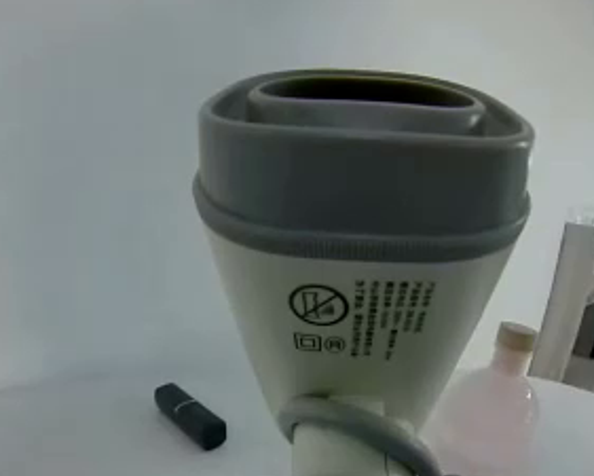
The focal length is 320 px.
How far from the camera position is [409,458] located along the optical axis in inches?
2.73

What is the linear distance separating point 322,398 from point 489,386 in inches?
6.64

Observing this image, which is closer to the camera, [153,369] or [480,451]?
[480,451]

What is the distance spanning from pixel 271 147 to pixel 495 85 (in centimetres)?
71.8

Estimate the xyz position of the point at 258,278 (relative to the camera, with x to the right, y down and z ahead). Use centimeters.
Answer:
(-0.9, 0.9, 7.2)

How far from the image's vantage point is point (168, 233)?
31.4 centimetres

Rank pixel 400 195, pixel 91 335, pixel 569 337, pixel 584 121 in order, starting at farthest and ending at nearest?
1. pixel 584 121
2. pixel 569 337
3. pixel 91 335
4. pixel 400 195

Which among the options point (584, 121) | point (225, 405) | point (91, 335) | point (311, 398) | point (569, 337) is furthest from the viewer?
point (584, 121)

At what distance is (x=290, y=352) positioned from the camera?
0.262 ft

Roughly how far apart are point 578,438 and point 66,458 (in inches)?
17.02

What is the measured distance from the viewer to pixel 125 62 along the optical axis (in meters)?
0.28

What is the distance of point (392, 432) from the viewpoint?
72 mm

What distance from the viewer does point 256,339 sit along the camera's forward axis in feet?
0.28

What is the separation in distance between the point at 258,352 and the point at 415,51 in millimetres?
521

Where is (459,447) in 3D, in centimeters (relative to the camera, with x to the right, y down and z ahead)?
(11.4, 14.5, 17.3)

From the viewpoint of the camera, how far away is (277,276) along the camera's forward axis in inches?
2.72

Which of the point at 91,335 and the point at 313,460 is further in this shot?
the point at 91,335

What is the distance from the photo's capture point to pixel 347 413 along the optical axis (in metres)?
0.08

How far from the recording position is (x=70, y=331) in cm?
26.9

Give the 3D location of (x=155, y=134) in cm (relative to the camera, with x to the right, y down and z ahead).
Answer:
(-13.2, -10.0, 30.2)

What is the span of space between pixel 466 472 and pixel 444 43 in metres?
0.61

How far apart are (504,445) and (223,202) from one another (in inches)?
9.23

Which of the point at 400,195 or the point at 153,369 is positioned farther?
the point at 153,369
